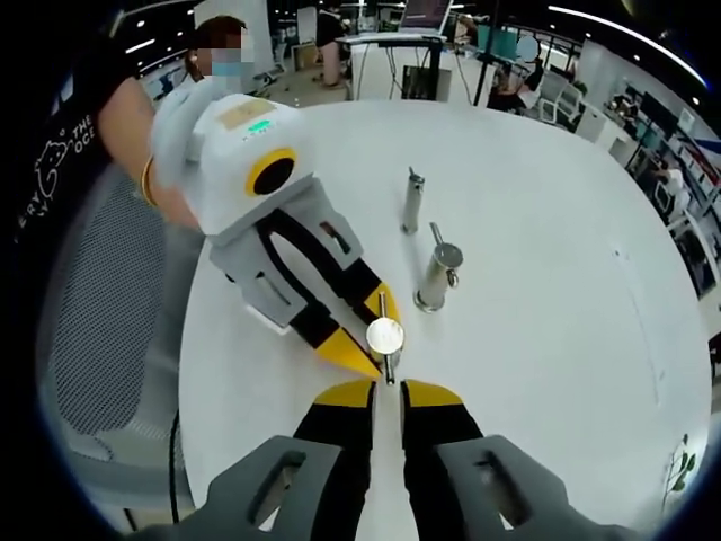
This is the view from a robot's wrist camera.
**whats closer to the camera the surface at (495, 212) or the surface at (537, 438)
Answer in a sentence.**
Out of the surface at (495, 212) and the surface at (537, 438), closest to the camera is the surface at (537, 438).

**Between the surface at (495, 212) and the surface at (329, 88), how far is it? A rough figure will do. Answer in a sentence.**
The vector from the surface at (329, 88) to the surface at (495, 212) has a length of 352cm.

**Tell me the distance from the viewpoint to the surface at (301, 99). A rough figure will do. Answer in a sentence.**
Measured from the camera, the surface at (301, 99) is 234cm away.

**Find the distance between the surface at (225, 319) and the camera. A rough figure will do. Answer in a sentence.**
From the viewpoint of this photo, the surface at (225, 319) is 19cm away.

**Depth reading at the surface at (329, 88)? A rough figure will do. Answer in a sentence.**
The distance from the camera to the surface at (329, 88) comes out to 255cm.

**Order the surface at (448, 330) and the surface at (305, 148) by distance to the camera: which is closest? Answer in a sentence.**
Of the surface at (448, 330) and the surface at (305, 148), the camera is closer to the surface at (305, 148).

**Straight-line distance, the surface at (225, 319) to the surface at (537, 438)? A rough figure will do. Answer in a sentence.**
The actual distance between the surface at (225, 319) and the surface at (537, 438) is close to 30cm.

